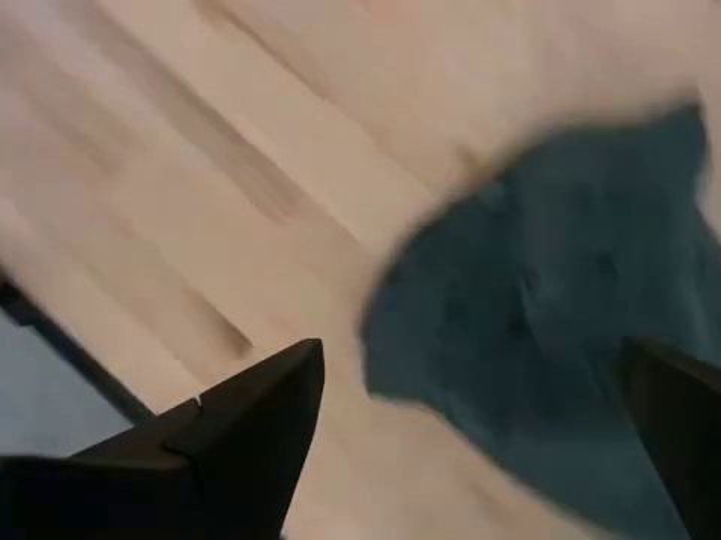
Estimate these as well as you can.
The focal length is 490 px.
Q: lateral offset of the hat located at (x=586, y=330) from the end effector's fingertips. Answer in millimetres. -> Estimate: 67 mm right.
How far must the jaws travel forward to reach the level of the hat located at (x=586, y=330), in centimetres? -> 11.0 cm more.
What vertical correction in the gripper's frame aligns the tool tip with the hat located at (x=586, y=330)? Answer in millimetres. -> Move 51 mm down.
